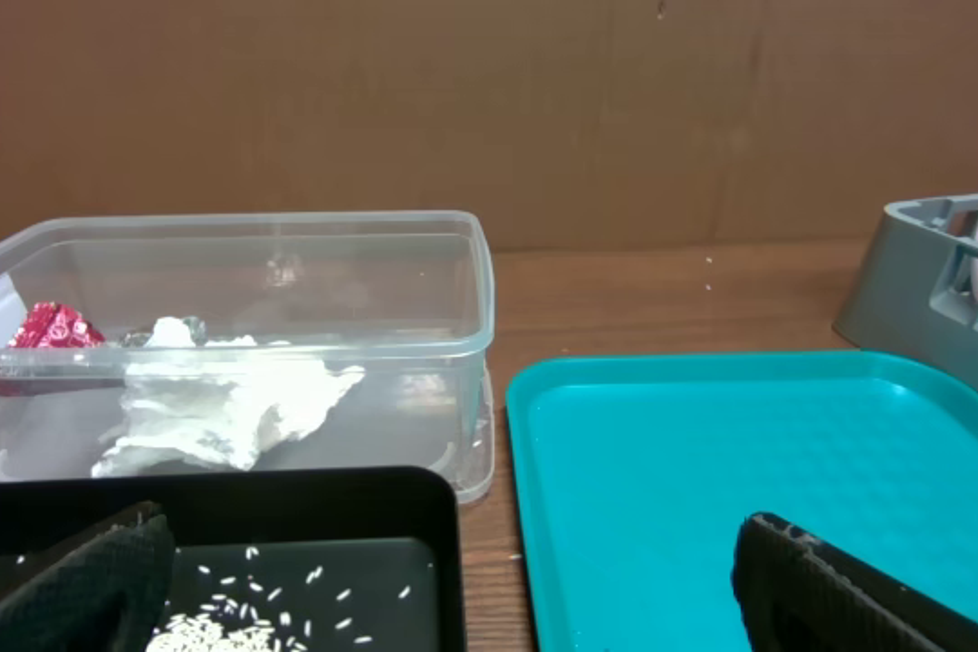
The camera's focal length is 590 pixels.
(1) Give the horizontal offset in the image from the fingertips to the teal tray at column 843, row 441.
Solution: 0.236m to the right, more or less.
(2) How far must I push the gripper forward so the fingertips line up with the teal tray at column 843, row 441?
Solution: The teal tray at column 843, row 441 is 0.219m ahead.
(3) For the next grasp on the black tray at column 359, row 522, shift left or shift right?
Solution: I'm going with left.
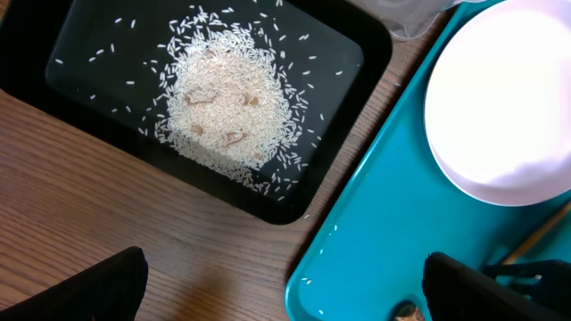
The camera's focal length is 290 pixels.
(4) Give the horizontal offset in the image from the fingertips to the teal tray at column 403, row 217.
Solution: 0.119m to the right, more or less.
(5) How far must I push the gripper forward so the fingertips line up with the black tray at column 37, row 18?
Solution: The black tray at column 37, row 18 is 0.183m ahead.
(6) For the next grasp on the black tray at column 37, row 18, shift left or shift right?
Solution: I'm going with left.
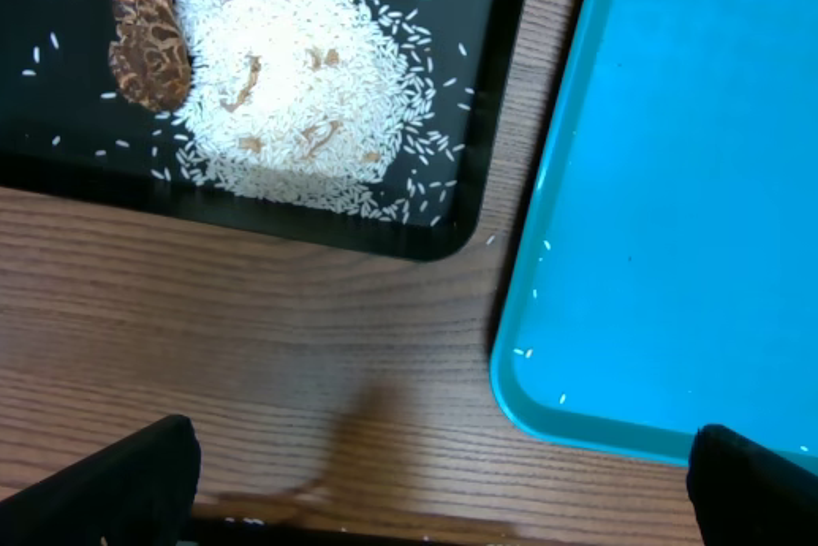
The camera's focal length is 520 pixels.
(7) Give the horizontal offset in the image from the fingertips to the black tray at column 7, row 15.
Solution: 0.208m to the left, more or less.
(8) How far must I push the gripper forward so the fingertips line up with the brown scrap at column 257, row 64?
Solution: The brown scrap at column 257, row 64 is 0.196m ahead.
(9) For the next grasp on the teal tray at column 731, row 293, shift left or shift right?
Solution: I'm going with right.
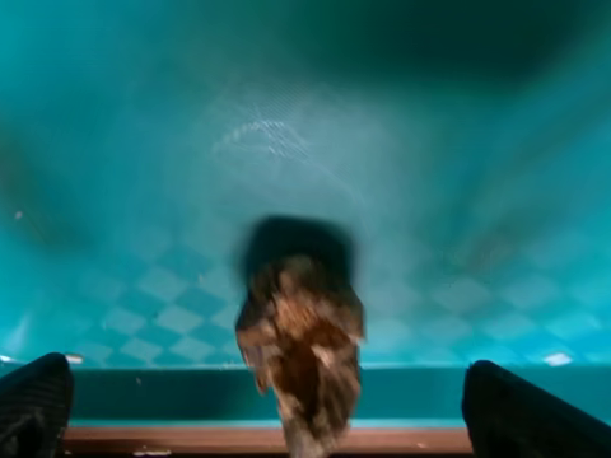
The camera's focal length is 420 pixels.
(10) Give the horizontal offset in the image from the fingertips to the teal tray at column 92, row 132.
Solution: 0.034m to the left, more or less.
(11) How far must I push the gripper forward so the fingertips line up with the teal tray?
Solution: The teal tray is 0.009m ahead.
